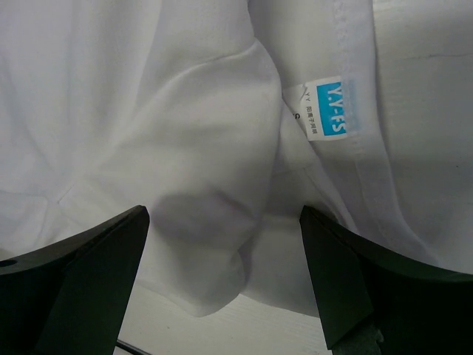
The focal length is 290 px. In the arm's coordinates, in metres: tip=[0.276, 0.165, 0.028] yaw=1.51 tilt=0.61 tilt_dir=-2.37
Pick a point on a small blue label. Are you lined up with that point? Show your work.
Small blue label: at (329, 92)
Spot straight below the gripper: (228, 209)
Offset right in the picture ≈ 0.040 m
Offset up in the picture ≈ 0.062 m
Picture right, in the arm's axes = (cos(yaw), sin(yaw)) = (cos(1.51), sin(1.51)) = (0.061, 0.998)
Picture up, in the arm's axes = (-sin(yaw), cos(yaw)) = (-0.998, 0.061)
Move = offset right × picture right + offset up × picture up = 0.040 × (0.061, 0.998) + 0.062 × (-0.998, 0.061) = (-0.059, 0.044) m
New position = tip + move = (0.276, 0.165) + (-0.059, 0.044) = (0.217, 0.209) m
Length of the move = √((-0.059)² + 0.044²) = 0.074 m
Lined up (within 0.02 m)? 0.074 ≥ 0.02, so no
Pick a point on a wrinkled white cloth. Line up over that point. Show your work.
Wrinkled white cloth: at (146, 103)
Spot straight below the gripper: (228, 209)
Offset right in the picture ≈ -0.052 m
Offset up in the picture ≈ 0.049 m
Picture right, in the arm's axes = (cos(yaw), sin(yaw)) = (cos(1.51), sin(1.51)) = (0.061, 0.998)
Picture up, in the arm's axes = (-sin(yaw), cos(yaw)) = (-0.998, 0.061)
Move = offset right × picture right + offset up × picture up = -0.052 × (0.061, 0.998) + 0.049 × (-0.998, 0.061) = (-0.052, -0.049) m
New position = tip + move = (0.276, 0.165) + (-0.052, -0.049) = (0.224, 0.116) m
Length of the move = √((-0.052)² + (-0.049)²) = 0.071 m
Lined up before moving (within 0.02 m)? 0.071 ≥ 0.02, so no
